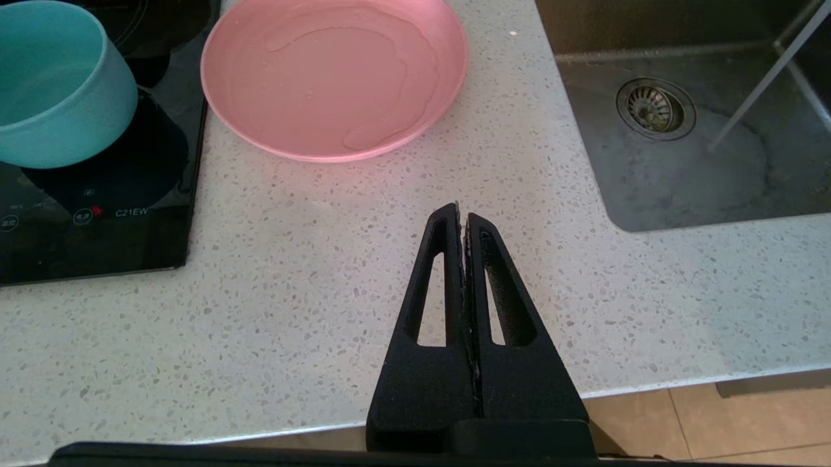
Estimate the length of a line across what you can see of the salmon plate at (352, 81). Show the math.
Actual size ≈ 19.6 cm
Opposite edges: (201, 81), (463, 81)
Apparent size = 463 − 201 = 262 px
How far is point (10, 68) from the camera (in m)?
0.307
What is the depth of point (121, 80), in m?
0.291
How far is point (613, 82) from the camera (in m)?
0.646
